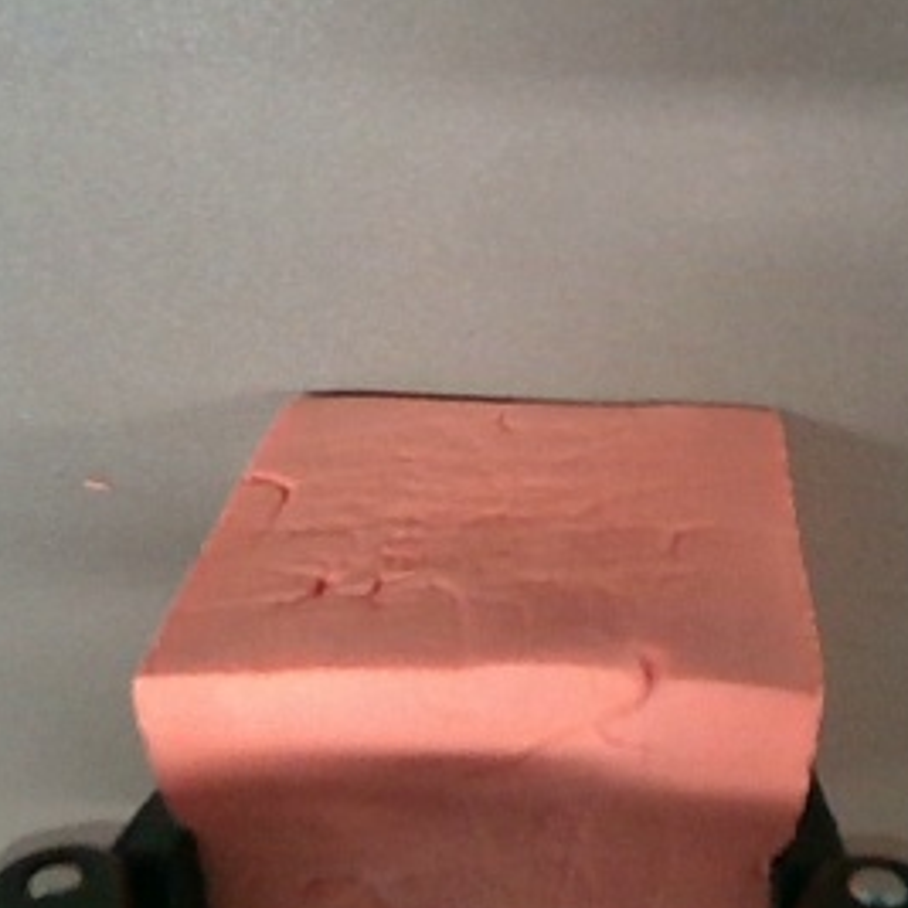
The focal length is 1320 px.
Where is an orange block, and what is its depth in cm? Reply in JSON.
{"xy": [477, 692], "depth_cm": 11.6}
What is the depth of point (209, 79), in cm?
15.9
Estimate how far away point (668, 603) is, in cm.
12.5
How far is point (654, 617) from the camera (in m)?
0.12
